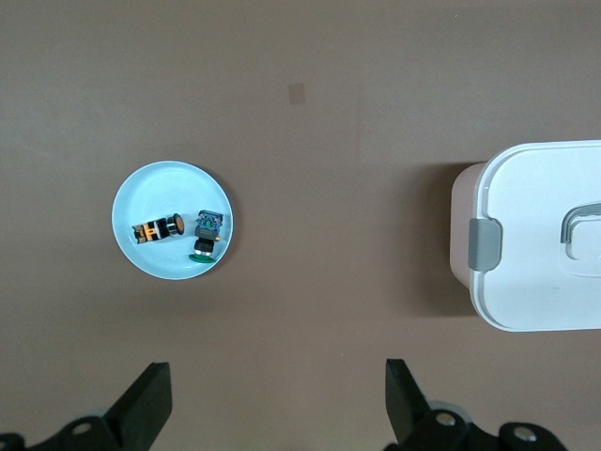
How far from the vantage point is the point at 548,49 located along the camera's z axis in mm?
548

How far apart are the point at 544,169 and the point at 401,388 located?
0.406m

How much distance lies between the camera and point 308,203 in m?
0.577

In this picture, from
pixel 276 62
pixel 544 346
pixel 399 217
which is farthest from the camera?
pixel 544 346

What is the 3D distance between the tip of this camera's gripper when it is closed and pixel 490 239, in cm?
35.6

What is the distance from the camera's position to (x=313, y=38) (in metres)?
0.538

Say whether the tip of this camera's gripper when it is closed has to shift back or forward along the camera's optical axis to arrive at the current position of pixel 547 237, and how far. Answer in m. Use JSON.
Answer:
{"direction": "forward", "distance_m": 0.268}

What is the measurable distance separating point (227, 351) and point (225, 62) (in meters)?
0.462

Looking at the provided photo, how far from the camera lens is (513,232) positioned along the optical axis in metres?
0.430

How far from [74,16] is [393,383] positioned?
65.0 centimetres

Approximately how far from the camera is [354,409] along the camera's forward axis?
0.637 meters

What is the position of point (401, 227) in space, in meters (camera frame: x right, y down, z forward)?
(0.158, -0.003, 0.586)

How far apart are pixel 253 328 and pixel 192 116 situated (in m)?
0.352

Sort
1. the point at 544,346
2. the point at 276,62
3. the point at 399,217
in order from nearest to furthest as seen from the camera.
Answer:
the point at 276,62 < the point at 399,217 < the point at 544,346

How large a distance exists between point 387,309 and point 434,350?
11.4 centimetres

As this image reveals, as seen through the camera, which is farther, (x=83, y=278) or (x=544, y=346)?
(x=544, y=346)

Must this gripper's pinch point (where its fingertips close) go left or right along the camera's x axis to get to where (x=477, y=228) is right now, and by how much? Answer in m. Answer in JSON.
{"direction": "right", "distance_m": 0.217}

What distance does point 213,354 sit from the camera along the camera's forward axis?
2.012ft

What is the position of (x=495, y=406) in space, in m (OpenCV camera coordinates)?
(0.342, 0.315, 0.644)

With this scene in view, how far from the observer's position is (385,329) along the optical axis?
0.614 metres

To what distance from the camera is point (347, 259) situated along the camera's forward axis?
23.34 inches

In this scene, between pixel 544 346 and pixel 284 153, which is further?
pixel 544 346

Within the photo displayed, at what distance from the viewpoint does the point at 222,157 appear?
56.2 cm

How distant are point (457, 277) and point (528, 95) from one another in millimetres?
303

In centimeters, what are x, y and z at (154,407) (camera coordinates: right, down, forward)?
(-5.5, 6.6, 13.4)

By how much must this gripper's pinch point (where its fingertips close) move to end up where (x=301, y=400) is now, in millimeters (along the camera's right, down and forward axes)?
(7, 236, 467)

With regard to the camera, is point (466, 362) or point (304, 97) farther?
point (466, 362)
